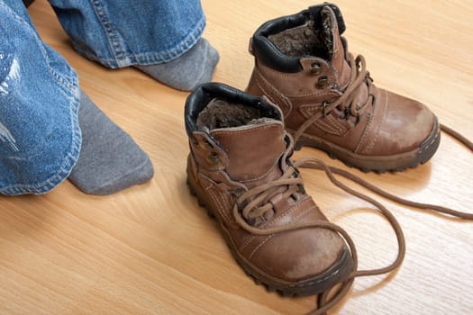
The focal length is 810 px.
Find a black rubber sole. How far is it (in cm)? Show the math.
Position in the image: (286, 286)
Opposite edges: (190, 193), (332, 286)
Apparent span = √((332 - 190)² + (286 - 193)²) = 170 px
True span ≈ 15.5 cm
Distance = focal length × true span / apparent span = 810 × 15.5 / 170 = 73.9 cm
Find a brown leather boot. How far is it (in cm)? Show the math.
Position in the image: (260, 193)
Opposite edges: (199, 88), (318, 292)
Apparent span = √((318 - 199)² + (292 - 88)²) = 236 px
True span ≈ 21.7 cm
Distance = focal length × true span / apparent span = 810 × 21.7 / 236 = 74.5 cm
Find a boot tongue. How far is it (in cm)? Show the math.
Position in the image: (337, 49)
Opposite edges: (322, 8), (358, 103)
Apparent span = √((358 - 322)² + (103 - 8)²) = 102 px
True span ≈ 9.8 cm
Distance = focal length × true span / apparent span = 810 × 9.8 / 102 = 77.8 cm
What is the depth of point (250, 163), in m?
0.73
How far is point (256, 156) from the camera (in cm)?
73.0
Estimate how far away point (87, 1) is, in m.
0.86
